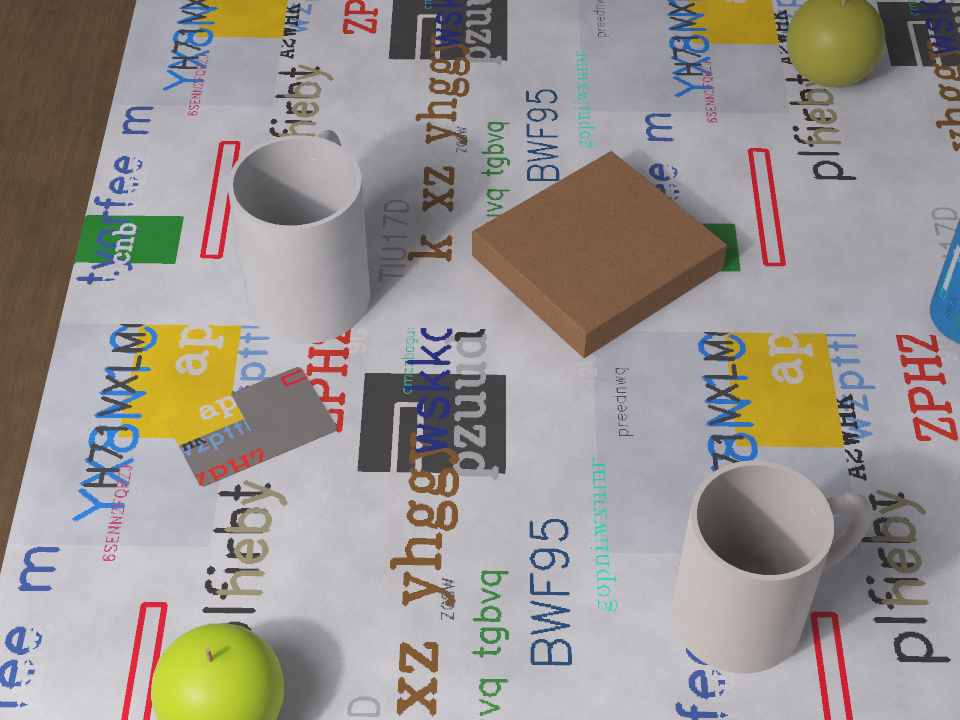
sensor-to-card located at (x=251, y=426) distance: 0.917 m.
distance between the box located at (x=598, y=252) and the spot at pixel (x=213, y=150): 0.279 m.
the mug located at (x=762, y=540) depth from viewpoint: 0.838 m.
